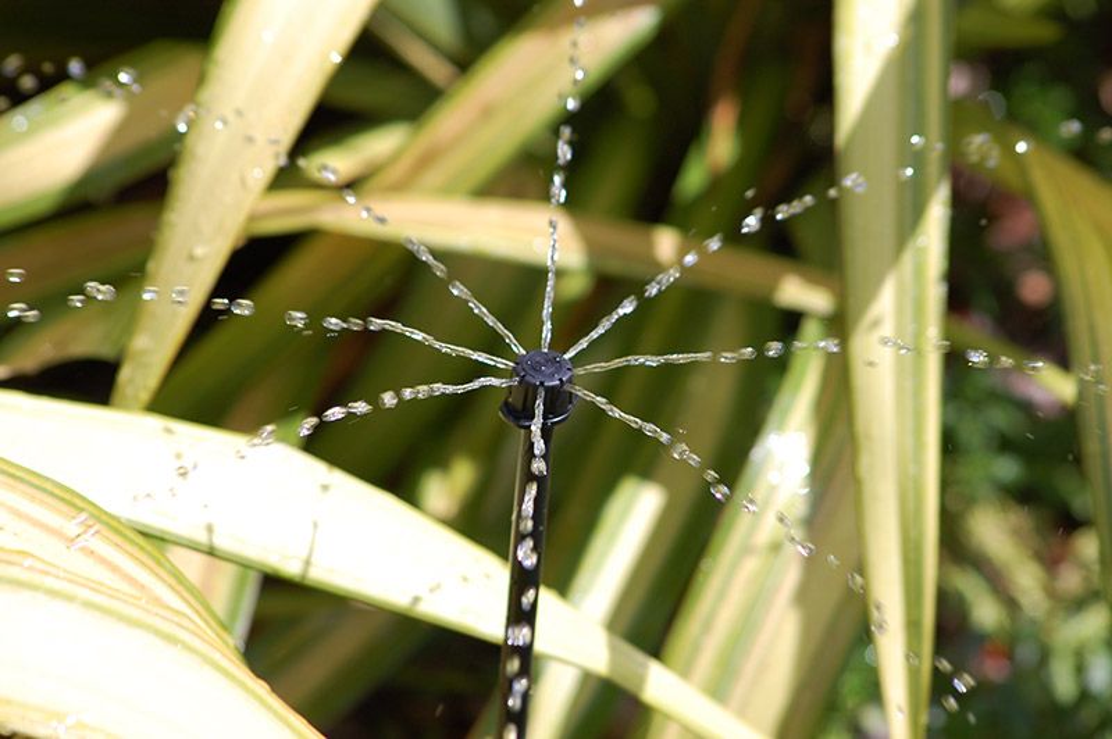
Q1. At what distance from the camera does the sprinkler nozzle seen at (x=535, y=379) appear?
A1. 501 millimeters

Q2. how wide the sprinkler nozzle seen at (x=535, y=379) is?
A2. 18 millimeters

